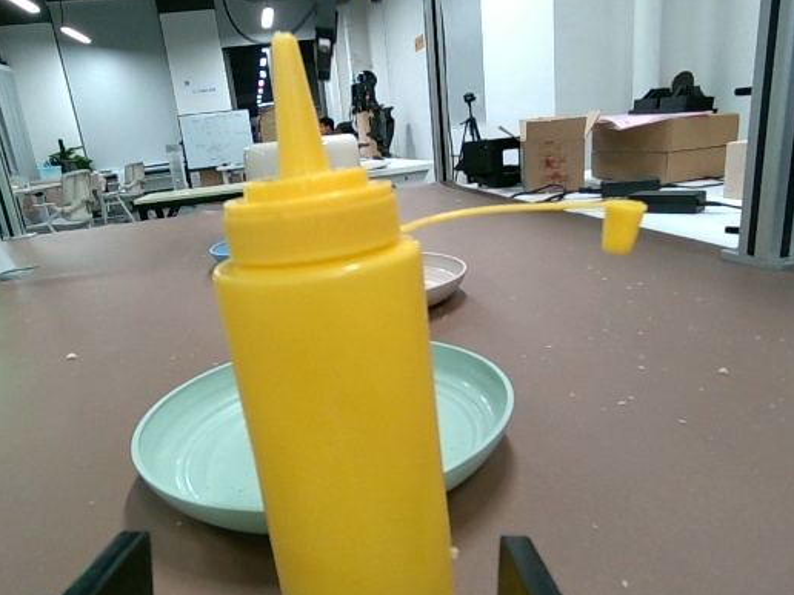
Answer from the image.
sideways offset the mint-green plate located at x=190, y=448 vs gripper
Left 0.08 m.
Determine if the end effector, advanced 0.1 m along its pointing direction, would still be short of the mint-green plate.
Yes.
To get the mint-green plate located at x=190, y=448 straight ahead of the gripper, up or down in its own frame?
Down.
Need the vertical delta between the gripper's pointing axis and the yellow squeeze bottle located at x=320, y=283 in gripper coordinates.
Up 0.07 m.
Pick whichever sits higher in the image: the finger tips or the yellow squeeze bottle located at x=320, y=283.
The yellow squeeze bottle located at x=320, y=283.
